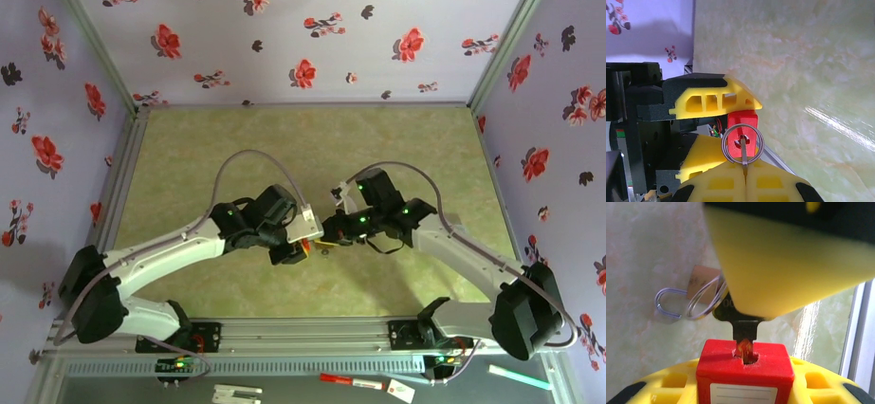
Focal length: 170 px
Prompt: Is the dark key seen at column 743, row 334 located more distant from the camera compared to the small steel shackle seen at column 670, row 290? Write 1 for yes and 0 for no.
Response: 0

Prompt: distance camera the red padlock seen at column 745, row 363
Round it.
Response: 7 centimeters

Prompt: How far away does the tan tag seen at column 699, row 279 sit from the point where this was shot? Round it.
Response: 21 centimeters

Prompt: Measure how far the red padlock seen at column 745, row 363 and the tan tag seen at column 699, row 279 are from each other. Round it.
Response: 16 centimeters

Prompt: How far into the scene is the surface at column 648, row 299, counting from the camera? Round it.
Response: 23 centimeters

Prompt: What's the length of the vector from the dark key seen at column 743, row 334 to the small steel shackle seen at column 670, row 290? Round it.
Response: 19 centimeters

